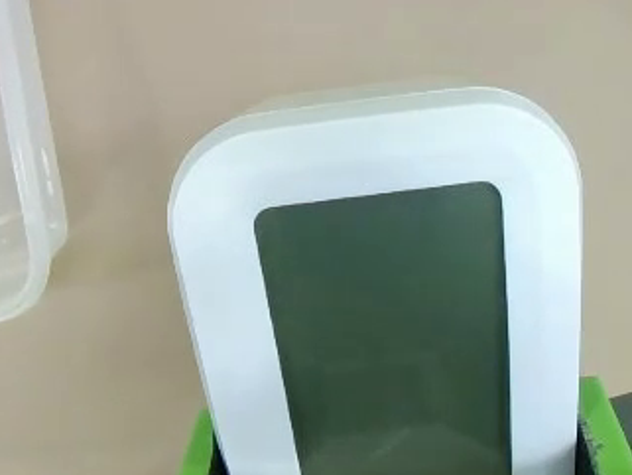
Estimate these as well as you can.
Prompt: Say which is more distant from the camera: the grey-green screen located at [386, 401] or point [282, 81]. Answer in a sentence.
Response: Seen from the camera, of the grey-green screen located at [386, 401] and point [282, 81] the further one is point [282, 81].

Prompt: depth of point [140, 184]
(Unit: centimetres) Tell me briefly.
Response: Looking through the camera, point [140, 184] is about 44.4 cm away.

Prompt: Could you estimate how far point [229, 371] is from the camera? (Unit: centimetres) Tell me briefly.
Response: The camera sees point [229, 371] at a depth of 11.6 cm.

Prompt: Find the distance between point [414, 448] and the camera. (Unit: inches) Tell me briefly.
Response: Looking through the camera, point [414, 448] is about 4.7 in away.

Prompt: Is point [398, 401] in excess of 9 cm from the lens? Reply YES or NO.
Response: YES

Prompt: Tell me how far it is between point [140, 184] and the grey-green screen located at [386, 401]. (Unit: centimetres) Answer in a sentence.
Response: From point [140, 184] to the grey-green screen located at [386, 401] it is 35.5 cm.

